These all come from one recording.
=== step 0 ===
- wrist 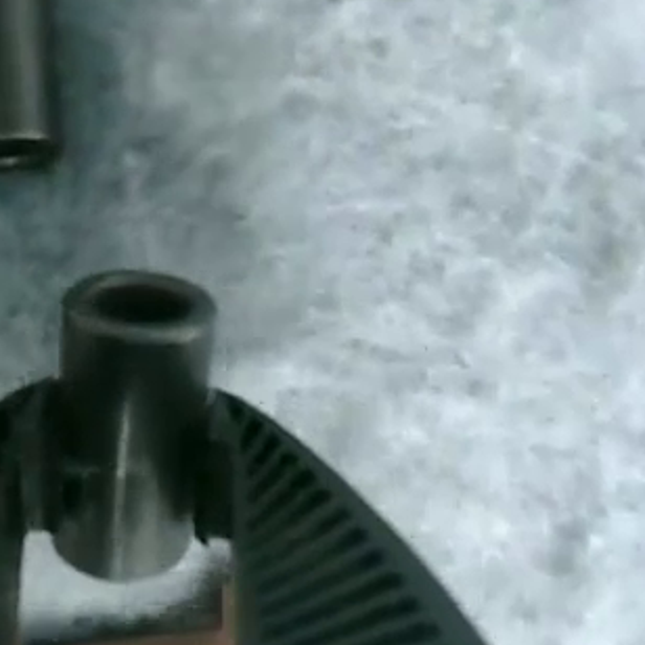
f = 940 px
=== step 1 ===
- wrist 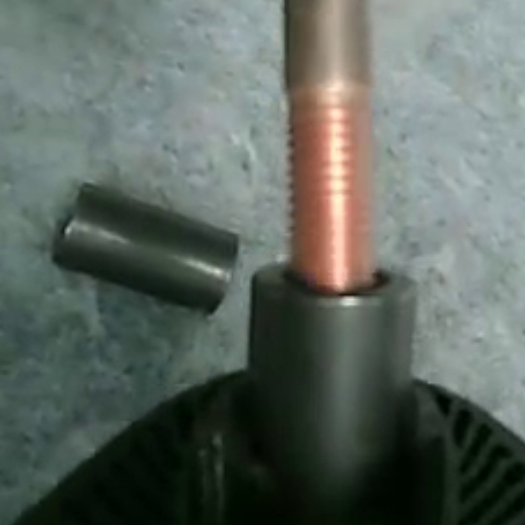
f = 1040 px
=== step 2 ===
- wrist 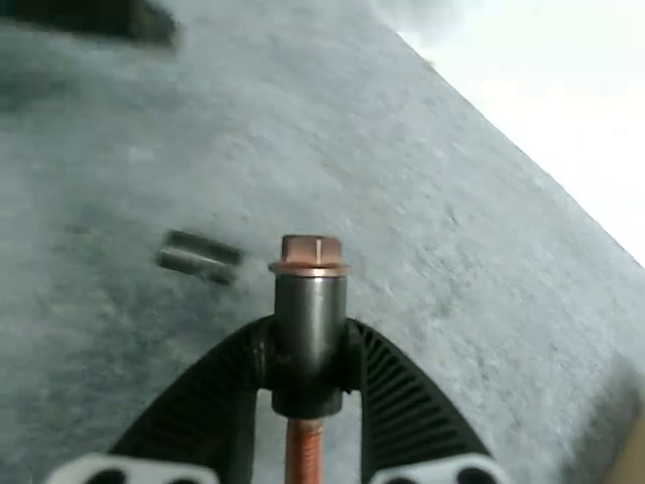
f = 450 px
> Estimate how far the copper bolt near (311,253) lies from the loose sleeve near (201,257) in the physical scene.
Somewhere around 0.10 m.
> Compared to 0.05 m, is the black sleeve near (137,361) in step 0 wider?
No.
